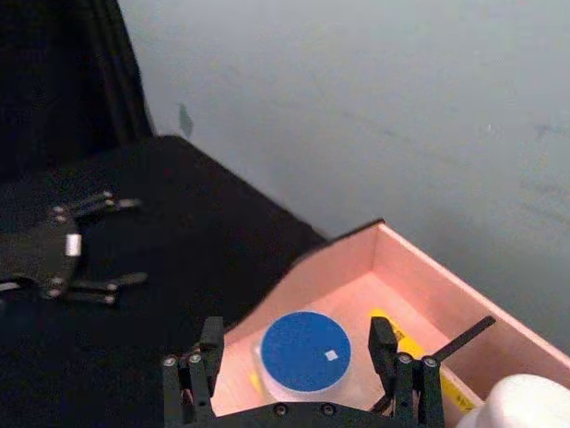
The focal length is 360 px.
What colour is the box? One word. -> Pink
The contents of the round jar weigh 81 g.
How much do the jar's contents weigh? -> The jar's contents weigh 81 g.
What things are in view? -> Lidded jar, pink box, yellow object, white object, grippers, black cloth, wall
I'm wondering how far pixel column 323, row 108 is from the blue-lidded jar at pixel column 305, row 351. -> 10.9 inches
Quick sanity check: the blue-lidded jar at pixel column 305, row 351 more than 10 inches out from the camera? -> no
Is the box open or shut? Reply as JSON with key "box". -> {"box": "open"}
